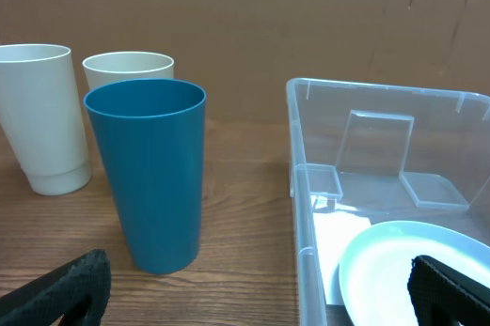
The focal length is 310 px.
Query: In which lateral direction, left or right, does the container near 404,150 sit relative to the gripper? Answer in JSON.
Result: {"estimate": "right"}
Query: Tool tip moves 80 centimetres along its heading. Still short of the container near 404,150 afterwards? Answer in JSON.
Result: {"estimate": false}
